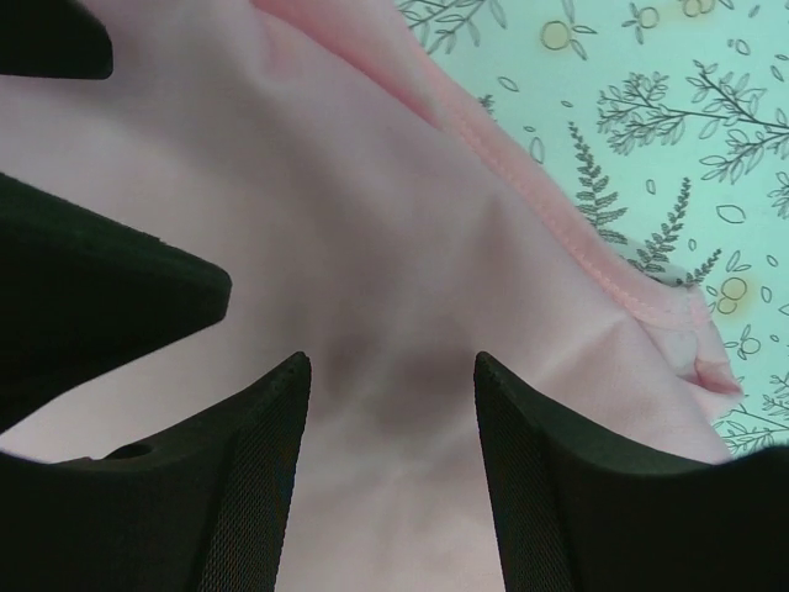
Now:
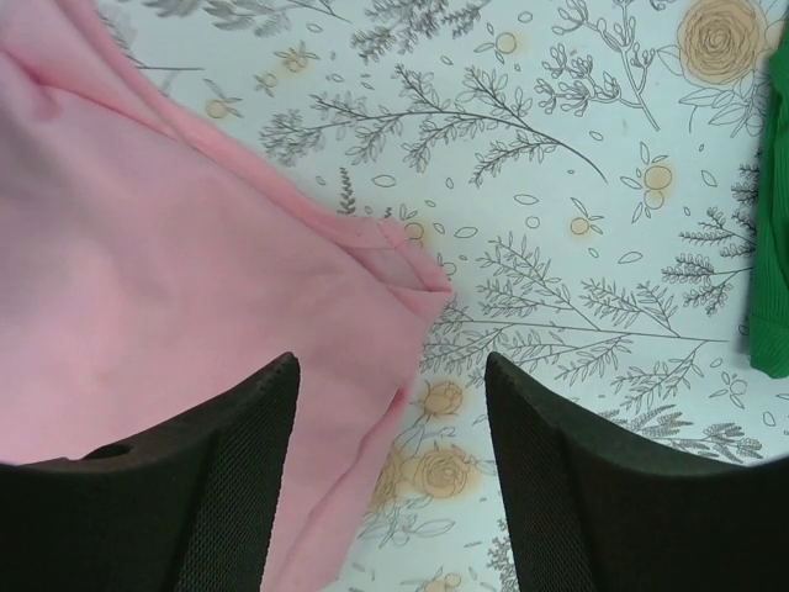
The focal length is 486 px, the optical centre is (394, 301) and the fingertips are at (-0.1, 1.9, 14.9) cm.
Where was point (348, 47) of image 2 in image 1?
[780, 7]
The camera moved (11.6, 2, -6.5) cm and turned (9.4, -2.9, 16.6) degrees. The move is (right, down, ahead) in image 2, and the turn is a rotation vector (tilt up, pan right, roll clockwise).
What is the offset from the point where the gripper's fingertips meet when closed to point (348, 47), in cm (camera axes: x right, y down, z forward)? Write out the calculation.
In image 1: (780, 7)
Lens distortion: small
Corrected for the turn = (780, 7) rotated by (-9.4, 2.9, -16.6) degrees = (697, 6)
Disparity in x = 697 - 348 = 349 px
Pixels from centre = 697 - 394 = 303 px
Depth = (focal length × move right - pixels from centre × move ahead) / disparity = (486 × 11.6 - 303 × (-6.5)) / 349 = (5637.6 - (-1969.5)) / 349 = 7607.1 / 349 = 21.8 cm
Right of the camera = (x - centre x) × depth / focal length = (348 - 394) × 21.8 / 486 = -2.1 cm
Down from the camera = (y - centre y) × depth / focal length = (47 - 301) × 21.8 / 486 = -11.4 cm
From the fingertips = (right, down, depth) - fingertips = (-2.1, -11.4, 21.8) - (-0.1, 1.9, 14.9) = (-2.0, -13.3, 6.9) cm
Is that point where the fingertips would close? no
